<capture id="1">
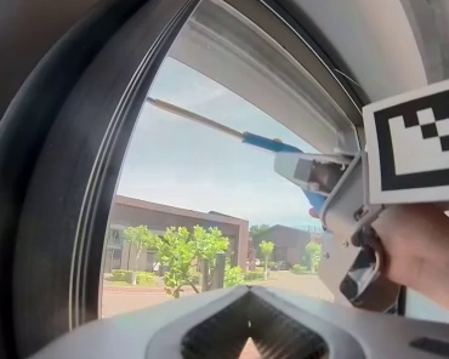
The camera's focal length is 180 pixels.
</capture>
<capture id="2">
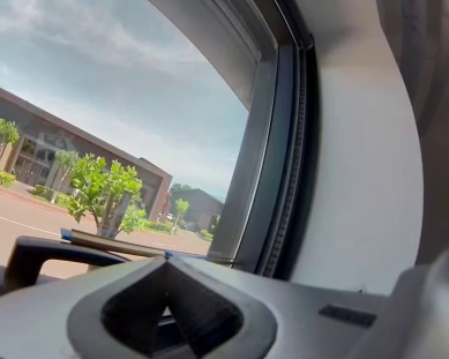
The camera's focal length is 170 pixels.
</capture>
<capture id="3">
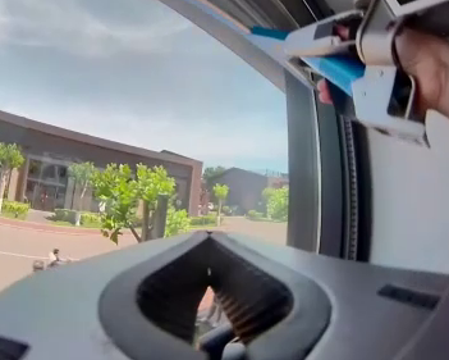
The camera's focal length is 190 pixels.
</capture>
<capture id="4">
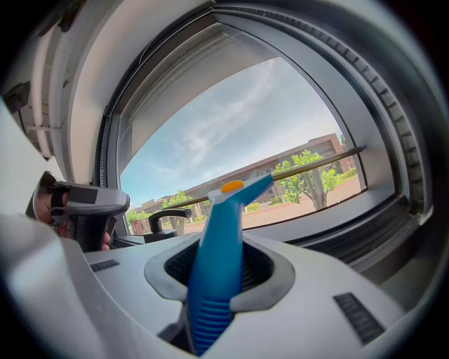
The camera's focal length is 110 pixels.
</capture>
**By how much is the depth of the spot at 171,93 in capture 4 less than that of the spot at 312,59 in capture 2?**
112 mm

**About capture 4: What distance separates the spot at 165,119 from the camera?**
About 432 mm

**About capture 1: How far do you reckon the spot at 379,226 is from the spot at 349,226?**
About 28 mm

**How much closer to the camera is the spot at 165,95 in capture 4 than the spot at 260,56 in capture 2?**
156 mm

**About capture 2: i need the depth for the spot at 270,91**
About 512 mm

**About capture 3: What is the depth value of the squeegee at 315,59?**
About 189 mm

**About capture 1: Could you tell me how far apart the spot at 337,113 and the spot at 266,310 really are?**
About 809 mm

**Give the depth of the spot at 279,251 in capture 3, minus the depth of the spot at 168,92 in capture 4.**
-320 mm

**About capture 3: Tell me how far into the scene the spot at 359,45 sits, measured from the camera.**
About 117 mm

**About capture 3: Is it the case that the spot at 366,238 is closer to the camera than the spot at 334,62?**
No

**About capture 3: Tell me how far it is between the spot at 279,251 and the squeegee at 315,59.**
About 217 mm

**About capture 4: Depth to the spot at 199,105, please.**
About 370 mm

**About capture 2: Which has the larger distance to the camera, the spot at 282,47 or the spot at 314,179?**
The spot at 282,47

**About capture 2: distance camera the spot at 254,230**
About 393 mm

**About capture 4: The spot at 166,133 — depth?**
About 435 mm

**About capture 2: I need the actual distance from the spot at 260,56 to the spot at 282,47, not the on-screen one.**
About 83 mm

